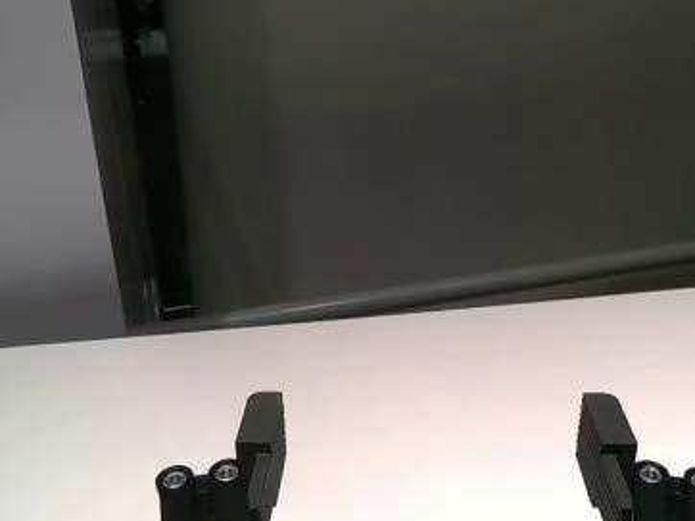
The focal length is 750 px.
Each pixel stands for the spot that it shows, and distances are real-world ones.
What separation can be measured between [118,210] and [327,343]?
8.43 inches

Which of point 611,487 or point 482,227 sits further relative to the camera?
point 482,227

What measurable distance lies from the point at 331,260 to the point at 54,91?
51.4cm

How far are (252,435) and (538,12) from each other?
803 millimetres

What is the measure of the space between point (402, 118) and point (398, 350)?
0.501 metres

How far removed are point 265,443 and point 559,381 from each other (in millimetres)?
258

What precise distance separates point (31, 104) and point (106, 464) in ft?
0.734

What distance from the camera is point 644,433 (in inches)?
13.47

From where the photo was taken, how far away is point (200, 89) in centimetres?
83.1

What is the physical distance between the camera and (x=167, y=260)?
36.06 inches

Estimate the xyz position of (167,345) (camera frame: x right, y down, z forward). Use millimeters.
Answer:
(-102, 48, 440)

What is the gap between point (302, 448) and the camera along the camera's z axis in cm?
34.8

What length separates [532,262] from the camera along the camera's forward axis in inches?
38.85

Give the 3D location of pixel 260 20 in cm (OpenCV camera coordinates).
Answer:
(-9.4, -25.9, 80.1)

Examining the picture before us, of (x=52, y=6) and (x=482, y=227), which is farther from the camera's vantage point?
(x=482, y=227)

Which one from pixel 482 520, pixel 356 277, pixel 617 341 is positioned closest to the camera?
pixel 482 520

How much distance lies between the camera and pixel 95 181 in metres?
0.472

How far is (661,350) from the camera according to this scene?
16.03 inches

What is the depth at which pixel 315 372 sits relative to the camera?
1.331 ft

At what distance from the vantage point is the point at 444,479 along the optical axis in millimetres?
323

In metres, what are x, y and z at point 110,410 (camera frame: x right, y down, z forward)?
(-0.117, 0.073, 0.384)

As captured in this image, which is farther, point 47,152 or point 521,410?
point 47,152

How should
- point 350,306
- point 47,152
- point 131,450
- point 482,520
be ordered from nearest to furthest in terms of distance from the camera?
point 482,520
point 131,450
point 47,152
point 350,306
